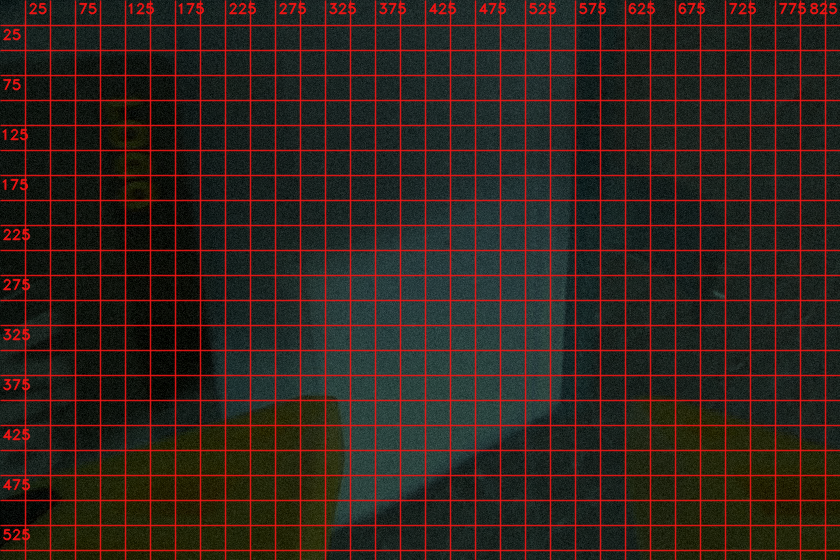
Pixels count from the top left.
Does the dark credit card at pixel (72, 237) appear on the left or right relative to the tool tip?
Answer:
The answer is left.
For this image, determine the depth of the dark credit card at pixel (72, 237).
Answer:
I'd say 0.083m.
